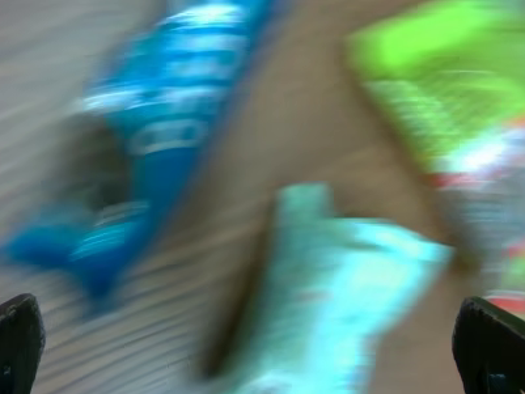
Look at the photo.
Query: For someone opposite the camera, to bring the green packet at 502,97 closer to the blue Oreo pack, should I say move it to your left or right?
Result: right
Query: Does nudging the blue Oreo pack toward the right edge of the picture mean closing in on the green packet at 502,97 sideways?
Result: yes
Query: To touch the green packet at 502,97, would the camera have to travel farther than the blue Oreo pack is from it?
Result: yes
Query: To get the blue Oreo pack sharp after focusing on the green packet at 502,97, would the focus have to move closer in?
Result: yes
